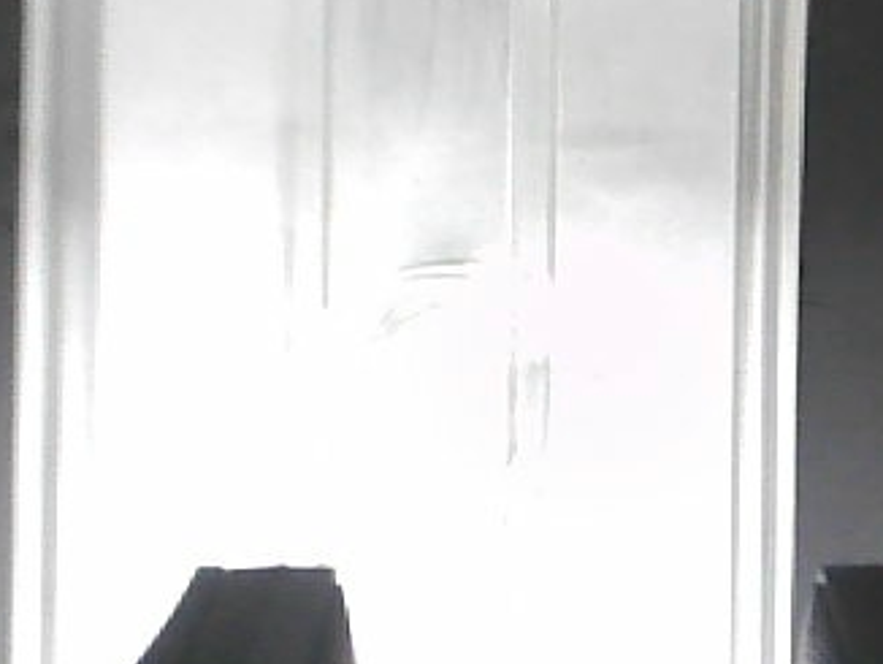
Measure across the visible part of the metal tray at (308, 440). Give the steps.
Real size ≈ 15.0 cm
Opposite edges: (16, 434), (790, 451)
Size in the image = √((790 - 16)² + (451 - 434)²) = 774 px
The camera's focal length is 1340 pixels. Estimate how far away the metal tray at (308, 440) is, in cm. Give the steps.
Distance = focal length × real size / size in the image = 1340 × 15.0 / 774 = 26.0 cm
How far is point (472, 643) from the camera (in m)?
0.263
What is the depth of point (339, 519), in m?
0.262
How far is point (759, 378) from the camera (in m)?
0.263
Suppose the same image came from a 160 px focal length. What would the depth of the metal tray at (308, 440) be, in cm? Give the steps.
Distance = focal length × real size / size in the image = 160 × 15.0 / 774 = 3.1 cm
